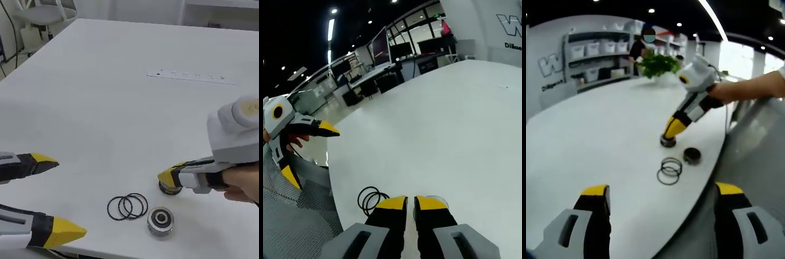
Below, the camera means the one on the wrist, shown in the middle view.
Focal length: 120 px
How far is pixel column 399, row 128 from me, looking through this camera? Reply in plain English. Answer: I'd estimate 29.2 centimeters.
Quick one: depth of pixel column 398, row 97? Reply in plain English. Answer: Somewhere near 46.0 centimeters.
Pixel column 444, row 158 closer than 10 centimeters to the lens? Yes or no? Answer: No.
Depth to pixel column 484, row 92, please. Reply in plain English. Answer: Estimated at 28.4 centimeters.
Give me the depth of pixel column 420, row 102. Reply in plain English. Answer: Around 35.9 centimeters.
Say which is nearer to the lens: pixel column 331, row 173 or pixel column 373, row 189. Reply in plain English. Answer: Pixel column 373, row 189, by the look of it.
